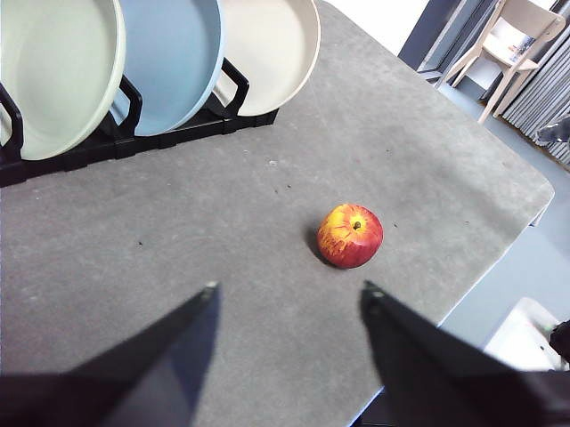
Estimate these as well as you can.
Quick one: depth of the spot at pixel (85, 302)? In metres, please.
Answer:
It's 0.35 metres away.
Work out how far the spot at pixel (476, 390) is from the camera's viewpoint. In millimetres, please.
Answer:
Estimated at 69 millimetres.
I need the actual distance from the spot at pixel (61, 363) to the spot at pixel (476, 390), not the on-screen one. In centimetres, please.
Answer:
Close to 33 centimetres.
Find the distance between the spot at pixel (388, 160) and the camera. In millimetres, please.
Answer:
690 millimetres, roughly.
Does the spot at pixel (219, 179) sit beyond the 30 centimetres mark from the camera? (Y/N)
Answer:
Y.
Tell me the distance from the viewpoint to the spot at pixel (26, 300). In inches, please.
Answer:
The depth is 13 inches.
